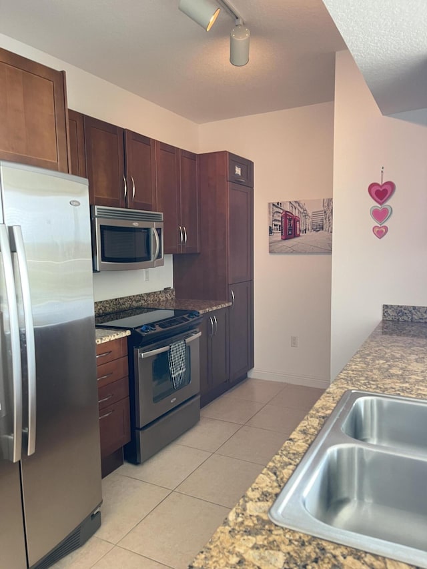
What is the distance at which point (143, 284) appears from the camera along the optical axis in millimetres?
3771

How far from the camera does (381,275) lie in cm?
271

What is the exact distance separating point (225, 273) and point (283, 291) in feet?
2.34

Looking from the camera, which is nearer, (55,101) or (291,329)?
(55,101)

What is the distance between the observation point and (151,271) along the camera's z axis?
386 cm

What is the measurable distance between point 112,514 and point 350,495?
5.43 ft

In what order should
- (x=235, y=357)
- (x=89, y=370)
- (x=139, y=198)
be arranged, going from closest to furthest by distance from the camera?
(x=89, y=370) → (x=139, y=198) → (x=235, y=357)

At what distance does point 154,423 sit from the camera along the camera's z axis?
2816 millimetres

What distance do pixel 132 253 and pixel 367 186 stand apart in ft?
5.46

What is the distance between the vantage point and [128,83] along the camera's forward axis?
3369 mm

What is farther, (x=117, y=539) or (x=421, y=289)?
(x=421, y=289)

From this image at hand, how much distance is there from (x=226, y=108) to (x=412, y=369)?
10.5 feet

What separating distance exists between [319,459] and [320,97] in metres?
3.57

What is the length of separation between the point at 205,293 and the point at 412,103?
7.73 ft

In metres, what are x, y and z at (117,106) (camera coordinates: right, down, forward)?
(-0.78, -1.46, 3.43)

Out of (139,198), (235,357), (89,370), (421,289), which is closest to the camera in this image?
(89,370)

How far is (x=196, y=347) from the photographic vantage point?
3.27 meters

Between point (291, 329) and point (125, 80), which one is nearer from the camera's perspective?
point (125, 80)

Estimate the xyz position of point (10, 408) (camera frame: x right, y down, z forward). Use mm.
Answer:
(-764, 467, 1578)

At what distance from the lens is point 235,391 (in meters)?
4.12

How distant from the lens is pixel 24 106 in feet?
6.57

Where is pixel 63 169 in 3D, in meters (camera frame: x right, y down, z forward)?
(-0.79, -0.61, 2.21)

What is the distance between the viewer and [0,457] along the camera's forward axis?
5.16 ft
